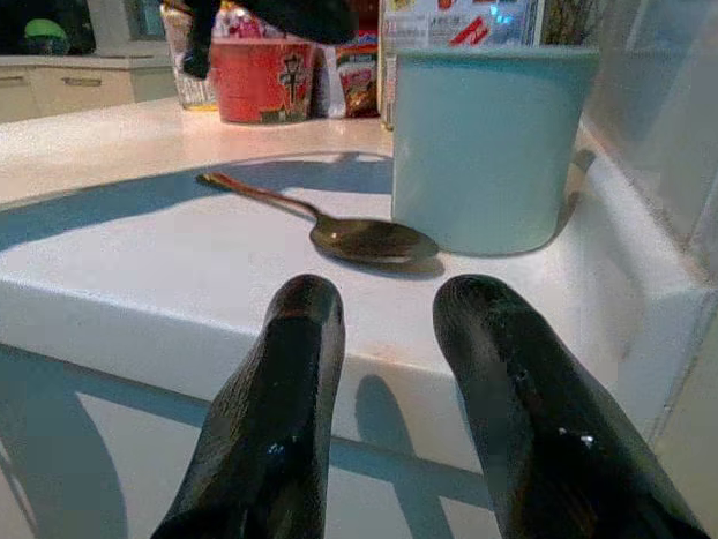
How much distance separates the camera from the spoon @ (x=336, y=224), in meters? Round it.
0.21 m
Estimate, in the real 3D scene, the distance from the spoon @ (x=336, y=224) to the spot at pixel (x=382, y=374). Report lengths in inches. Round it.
4 in
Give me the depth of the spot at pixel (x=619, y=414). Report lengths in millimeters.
65 mm
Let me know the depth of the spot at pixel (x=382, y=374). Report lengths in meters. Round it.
0.13 m
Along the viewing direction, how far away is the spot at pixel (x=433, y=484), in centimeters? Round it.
15 cm
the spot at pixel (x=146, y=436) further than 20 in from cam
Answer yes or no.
no
